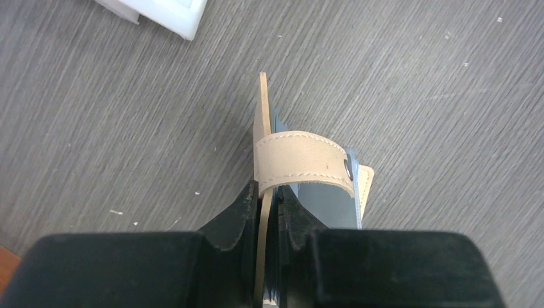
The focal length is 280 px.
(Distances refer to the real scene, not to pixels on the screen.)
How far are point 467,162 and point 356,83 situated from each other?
0.314ft

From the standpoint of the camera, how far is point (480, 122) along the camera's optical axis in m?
0.189

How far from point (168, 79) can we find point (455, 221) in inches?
9.11

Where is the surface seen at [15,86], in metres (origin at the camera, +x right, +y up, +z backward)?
(-0.196, 0.054, -0.211)

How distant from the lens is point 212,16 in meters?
0.195

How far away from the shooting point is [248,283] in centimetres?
8.2

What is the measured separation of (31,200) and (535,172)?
375 mm

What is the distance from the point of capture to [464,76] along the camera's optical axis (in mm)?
187

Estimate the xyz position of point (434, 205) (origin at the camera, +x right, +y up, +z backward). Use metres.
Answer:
(0.116, -0.036, -0.197)

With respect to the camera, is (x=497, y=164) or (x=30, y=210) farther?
(x=30, y=210)

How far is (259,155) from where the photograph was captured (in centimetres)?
12.0

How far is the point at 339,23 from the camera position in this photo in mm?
190

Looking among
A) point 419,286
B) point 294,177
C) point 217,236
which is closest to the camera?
point 419,286

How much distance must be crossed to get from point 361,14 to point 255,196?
0.149 m

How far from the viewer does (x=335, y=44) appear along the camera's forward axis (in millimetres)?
191

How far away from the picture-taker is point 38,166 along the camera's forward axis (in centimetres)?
21.6

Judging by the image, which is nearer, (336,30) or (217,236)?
(217,236)
